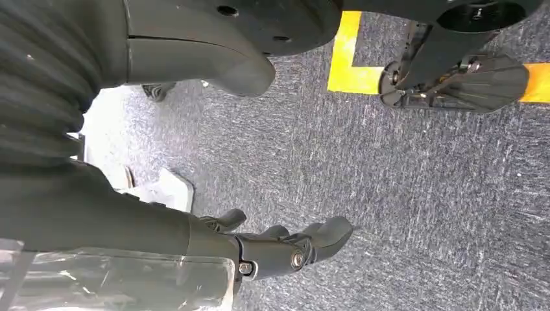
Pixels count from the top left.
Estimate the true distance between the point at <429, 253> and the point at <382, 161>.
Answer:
about 206mm
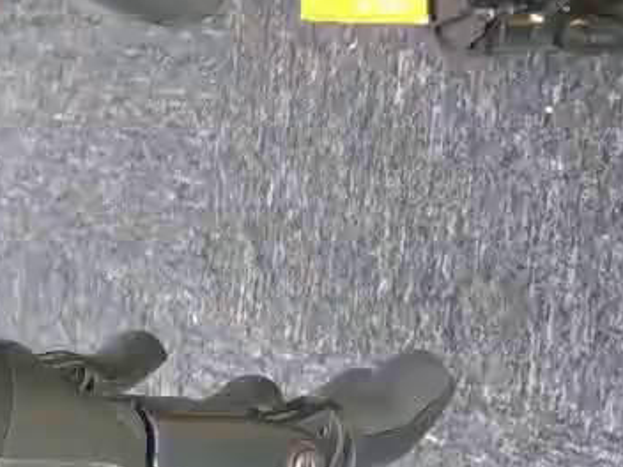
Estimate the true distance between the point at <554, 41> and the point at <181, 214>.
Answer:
about 437mm
